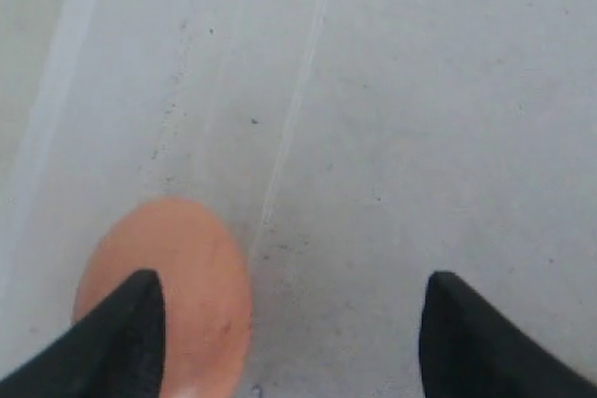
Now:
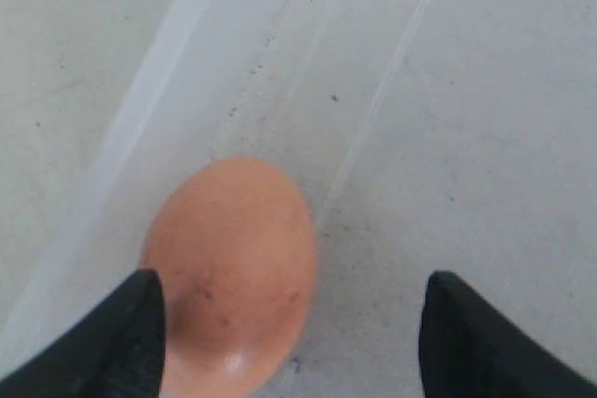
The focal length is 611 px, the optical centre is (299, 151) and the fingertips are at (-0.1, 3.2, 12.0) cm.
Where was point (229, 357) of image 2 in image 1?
[171, 397]
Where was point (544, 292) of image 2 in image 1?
[486, 274]
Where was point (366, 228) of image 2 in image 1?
[303, 242]
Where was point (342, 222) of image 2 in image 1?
[279, 240]
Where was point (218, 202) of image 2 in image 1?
[151, 240]
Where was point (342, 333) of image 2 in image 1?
[297, 350]
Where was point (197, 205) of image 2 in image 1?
[130, 248]
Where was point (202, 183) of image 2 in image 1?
[133, 225]
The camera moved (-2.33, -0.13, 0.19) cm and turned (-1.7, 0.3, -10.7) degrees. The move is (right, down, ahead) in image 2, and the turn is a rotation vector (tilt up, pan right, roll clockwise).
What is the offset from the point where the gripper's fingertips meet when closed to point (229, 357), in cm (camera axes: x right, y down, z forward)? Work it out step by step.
Same point in image 1: (171, 397)
Lens distortion: small
Without the rotation = (171, 397) rotated by (1.7, -0.3, 10.7) degrees = (128, 349)
Parallax in x = 128 - 229 = -101 px
Pixels from centre = 128 - 299 = -171 px
Depth = (focal length * move right - pixels from centre * move ahead) / parallax = (611 * (-2.33) - (-171) * 0.19) / (-101) = (-1423.63 - (-32.49)) / (-101) = -1391.14 / (-101) = 13.8 cm
Right of the camera = (x - centre x) * depth / focal length = (229 - 299) * 13.8 / 611 = -1.6 cm
Down from the camera = (y - centre y) * depth / focal length = (357 - 151) * 13.8 / 611 = 4.7 cm
From the fingertips = (right, down, depth) - fingertips = (-1.6, 4.7, 13.8) - (-0.1, 3.2, 12.0) = (-1.5, 1.5, 1.8) cm
Between the fingers? no
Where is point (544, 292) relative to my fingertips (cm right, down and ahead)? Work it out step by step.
Same point in image 1: (486, 274)
Lens distortion: small
Without the rotation = (486, 274) rotated by (1.7, -0.3, 10.7) degrees = (457, 287)
Parallax in x = 457 - 544 = -87 px
Pixels from centre = 457 - 299 = 158 px
Depth = (focal length * move right - pixels from centre * move ahead) / parallax = (611 * (-2.33) - 158 * 0.19) / (-87) = (-1423.63 - 30.02) / (-87) = -1453.65 / (-87) = 16.7 cm
Right of the camera = (x - centre x) * depth / focal length = (544 - 299) * 16.7 / 611 = 6.7 cm
Down from the camera = (y - centre y) * depth / focal length = (292 - 151) * 16.7 / 611 = 3.9 cm
From the fingertips = (right, down, depth) - fingertips = (6.7, 3.9, 16.7) - (-0.1, 3.2, 12.0) = (6.8, 0.7, 4.7) cm
Between the fingers? no
